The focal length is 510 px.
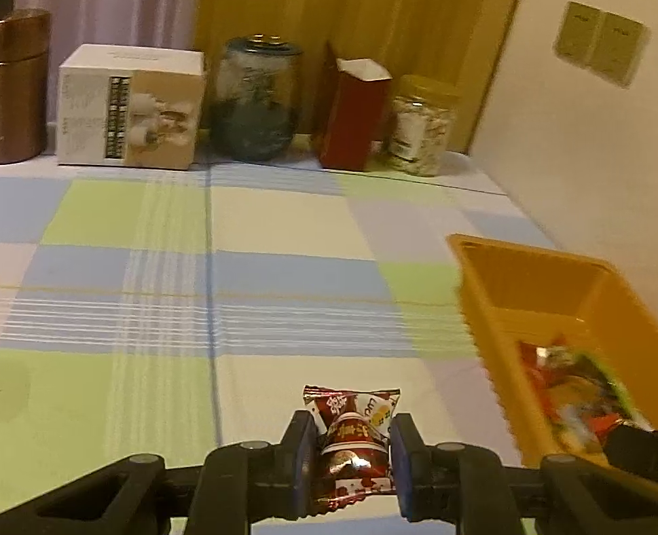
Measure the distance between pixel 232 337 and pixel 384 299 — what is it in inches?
6.05

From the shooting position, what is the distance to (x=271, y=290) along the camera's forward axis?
1.508 ft

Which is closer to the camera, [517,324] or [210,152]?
[517,324]

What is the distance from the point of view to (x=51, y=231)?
1.532 feet

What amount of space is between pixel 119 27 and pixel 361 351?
1372 mm

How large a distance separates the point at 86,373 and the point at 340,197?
398mm

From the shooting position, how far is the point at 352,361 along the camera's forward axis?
403 mm

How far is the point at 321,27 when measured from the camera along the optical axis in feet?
2.329

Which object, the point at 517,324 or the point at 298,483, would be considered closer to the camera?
the point at 298,483

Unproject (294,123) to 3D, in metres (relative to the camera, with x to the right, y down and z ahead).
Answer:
(-0.049, -0.201, 0.691)

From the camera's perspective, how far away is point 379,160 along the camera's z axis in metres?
0.771

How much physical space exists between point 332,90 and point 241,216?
0.775 ft

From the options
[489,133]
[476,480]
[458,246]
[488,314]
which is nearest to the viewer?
[476,480]

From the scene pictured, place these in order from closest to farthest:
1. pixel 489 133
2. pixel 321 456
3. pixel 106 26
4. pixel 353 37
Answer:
pixel 321 456, pixel 353 37, pixel 489 133, pixel 106 26

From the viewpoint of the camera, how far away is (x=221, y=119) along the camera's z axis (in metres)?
0.655

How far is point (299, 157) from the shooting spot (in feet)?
2.372

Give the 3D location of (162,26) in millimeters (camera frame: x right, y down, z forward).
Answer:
(-503, -730, 1351)

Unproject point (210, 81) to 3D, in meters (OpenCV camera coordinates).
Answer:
(-0.168, -0.264, 0.674)

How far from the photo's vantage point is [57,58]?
1.324 m

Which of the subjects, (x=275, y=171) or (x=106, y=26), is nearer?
(x=275, y=171)

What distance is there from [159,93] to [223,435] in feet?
1.398

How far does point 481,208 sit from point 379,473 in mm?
633

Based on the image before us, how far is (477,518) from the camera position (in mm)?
71
